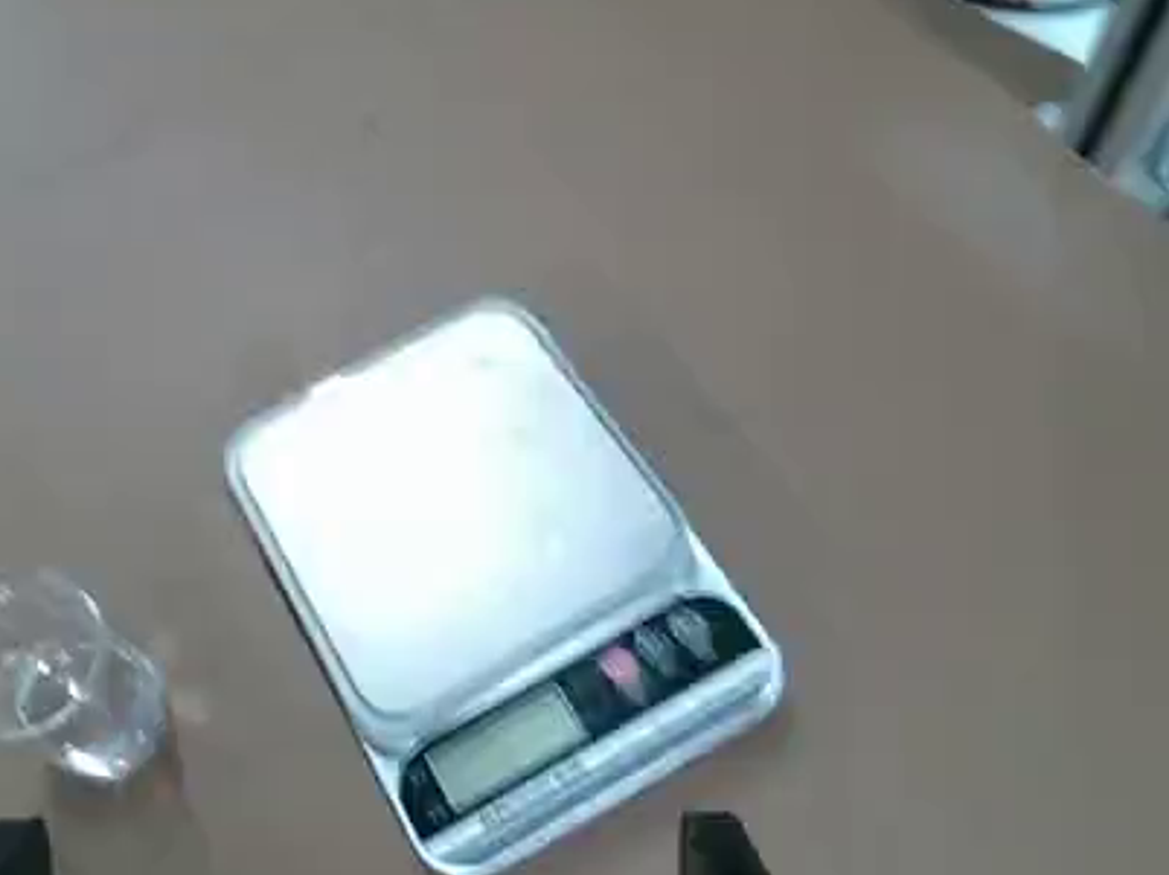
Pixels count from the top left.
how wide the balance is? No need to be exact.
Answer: 6 inches.
